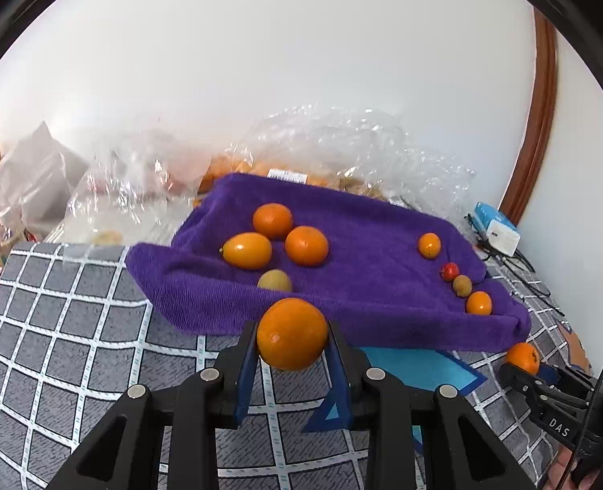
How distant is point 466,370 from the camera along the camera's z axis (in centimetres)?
16.2

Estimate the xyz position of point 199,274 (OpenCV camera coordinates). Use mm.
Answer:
(-68, 19, 153)

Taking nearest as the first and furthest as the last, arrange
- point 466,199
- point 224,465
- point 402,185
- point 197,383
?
point 197,383 < point 224,465 < point 402,185 < point 466,199

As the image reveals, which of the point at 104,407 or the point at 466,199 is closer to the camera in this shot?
the point at 104,407

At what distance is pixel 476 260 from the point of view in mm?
266

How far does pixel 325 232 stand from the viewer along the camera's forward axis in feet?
0.959

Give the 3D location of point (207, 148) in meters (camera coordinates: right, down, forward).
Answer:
(-0.168, -0.179, 0.403)

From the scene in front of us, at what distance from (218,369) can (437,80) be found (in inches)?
22.56

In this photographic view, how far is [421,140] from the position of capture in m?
0.440

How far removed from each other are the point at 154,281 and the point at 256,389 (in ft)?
0.301

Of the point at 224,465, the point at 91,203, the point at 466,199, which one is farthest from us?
the point at 466,199

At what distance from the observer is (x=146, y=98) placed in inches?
12.89

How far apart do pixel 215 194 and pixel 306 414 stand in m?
0.229

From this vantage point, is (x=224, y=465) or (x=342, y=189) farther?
(x=342, y=189)

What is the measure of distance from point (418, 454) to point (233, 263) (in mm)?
199

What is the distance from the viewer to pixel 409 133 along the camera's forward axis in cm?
43.1

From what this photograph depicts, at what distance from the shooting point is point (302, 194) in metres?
0.319

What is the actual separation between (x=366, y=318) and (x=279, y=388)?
0.240 ft

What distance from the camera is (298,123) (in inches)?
13.92

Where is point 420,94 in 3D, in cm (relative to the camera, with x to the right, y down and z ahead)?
(23.8, -30.5, 38.5)

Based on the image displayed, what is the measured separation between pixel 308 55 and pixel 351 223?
0.305 m

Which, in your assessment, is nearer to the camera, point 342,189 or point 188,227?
point 188,227

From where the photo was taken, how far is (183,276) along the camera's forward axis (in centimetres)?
13.9
